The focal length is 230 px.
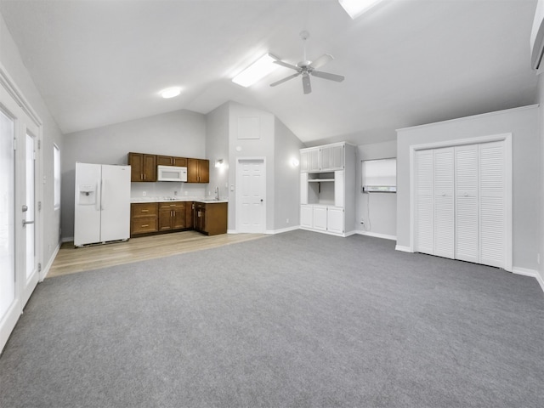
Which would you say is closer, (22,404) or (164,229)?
(22,404)

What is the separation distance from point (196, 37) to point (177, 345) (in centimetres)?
340

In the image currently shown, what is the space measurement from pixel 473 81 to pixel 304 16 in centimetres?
280

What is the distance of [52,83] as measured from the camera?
2.68 metres

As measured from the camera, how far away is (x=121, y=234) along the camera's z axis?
505cm

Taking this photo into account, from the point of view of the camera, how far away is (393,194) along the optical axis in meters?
5.55

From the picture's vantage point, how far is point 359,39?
338 centimetres

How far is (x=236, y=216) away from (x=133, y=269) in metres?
3.14

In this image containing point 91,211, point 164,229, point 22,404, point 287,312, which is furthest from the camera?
point 164,229

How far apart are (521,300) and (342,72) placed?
4.09m

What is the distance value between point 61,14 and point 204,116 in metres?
5.78

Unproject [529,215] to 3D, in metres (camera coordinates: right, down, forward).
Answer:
(3.80, 0.17, 3.33)

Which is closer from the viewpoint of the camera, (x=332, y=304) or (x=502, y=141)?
(x=332, y=304)

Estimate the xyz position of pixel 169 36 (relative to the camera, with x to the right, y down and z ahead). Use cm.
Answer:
(-118, -194, 261)

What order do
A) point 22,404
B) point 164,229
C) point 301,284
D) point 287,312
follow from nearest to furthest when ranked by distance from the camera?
point 22,404
point 287,312
point 301,284
point 164,229

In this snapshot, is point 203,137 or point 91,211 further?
point 203,137

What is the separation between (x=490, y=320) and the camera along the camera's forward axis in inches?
84.1

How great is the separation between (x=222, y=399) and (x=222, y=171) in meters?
5.80

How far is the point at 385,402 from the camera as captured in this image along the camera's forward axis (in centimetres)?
128

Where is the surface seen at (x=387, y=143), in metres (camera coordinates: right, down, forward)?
(2.87, -1.51, 5.62)

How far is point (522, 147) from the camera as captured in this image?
3344mm

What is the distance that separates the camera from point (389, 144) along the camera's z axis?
557cm

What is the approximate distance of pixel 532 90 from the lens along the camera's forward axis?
11.2ft
